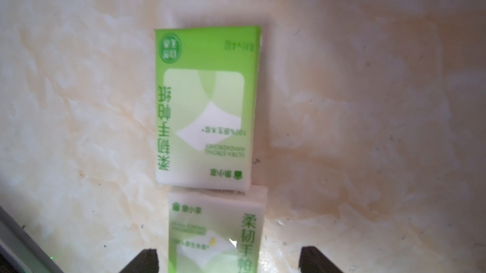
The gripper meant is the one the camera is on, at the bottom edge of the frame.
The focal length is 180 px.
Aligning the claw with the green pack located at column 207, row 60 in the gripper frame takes 0.9 cm left and 8.8 cm up.
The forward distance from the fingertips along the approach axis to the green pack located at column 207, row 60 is 3.2 cm.
